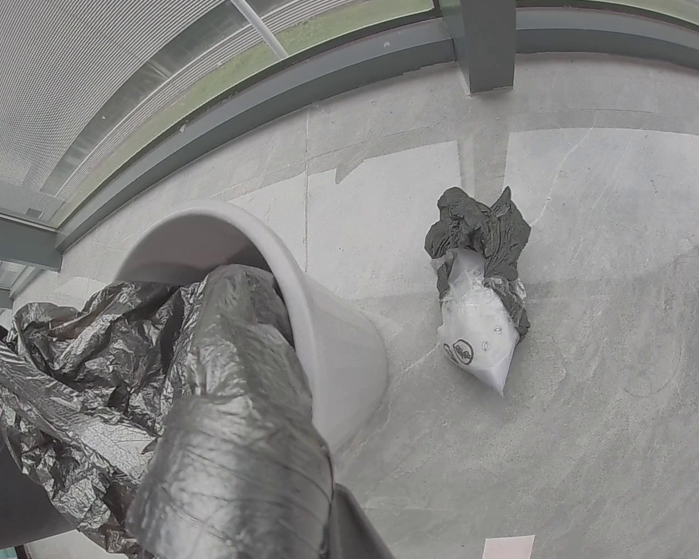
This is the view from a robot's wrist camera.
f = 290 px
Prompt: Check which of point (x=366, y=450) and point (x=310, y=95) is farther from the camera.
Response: Point (x=310, y=95)

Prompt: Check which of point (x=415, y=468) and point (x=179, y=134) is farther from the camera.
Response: Point (x=179, y=134)

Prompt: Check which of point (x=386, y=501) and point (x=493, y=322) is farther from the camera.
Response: Point (x=386, y=501)

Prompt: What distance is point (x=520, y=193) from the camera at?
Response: 31.8cm

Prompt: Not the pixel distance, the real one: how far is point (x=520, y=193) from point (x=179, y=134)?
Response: 62.6cm

